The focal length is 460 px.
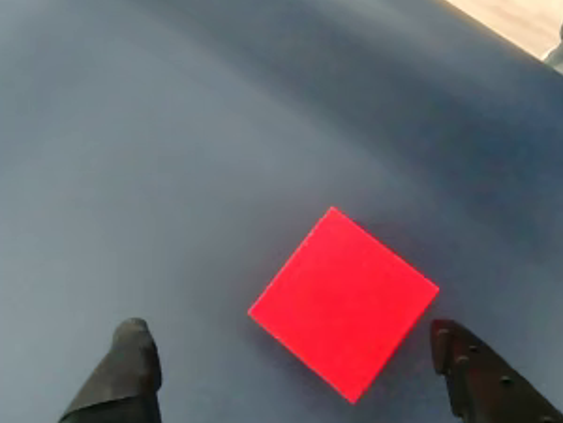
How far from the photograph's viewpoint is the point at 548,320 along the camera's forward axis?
0.463 feet

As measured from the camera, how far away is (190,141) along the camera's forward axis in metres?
0.17

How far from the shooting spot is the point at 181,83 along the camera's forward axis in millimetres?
178

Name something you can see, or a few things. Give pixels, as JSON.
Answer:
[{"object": "red cube", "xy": [342, 303]}]

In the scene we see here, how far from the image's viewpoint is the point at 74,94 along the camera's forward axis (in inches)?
7.36

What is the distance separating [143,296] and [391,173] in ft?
0.32

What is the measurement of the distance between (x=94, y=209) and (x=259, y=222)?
61mm

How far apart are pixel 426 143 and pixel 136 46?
116 millimetres

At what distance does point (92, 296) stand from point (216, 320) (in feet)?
0.15

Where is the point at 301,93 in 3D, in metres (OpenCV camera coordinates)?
(0.008, -0.043, 0.167)

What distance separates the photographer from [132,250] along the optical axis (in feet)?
0.57

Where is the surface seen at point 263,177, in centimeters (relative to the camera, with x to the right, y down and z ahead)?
(-0.6, -1.2, 16.7)

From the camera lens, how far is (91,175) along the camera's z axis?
0.18 metres

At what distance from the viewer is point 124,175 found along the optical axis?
179 millimetres

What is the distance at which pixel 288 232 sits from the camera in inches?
6.44
